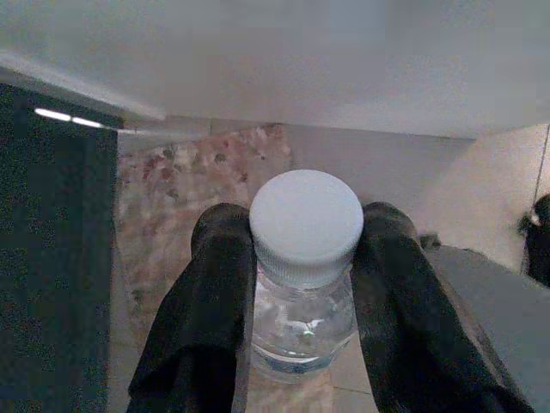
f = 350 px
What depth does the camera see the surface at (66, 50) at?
14.4 inches
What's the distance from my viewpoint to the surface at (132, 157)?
28.2 inches
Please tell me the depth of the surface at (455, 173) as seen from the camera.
24.3 inches
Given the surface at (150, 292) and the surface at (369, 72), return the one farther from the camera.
the surface at (150, 292)
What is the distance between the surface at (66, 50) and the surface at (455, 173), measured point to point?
23.7 inches
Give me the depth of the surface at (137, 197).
28.5 inches
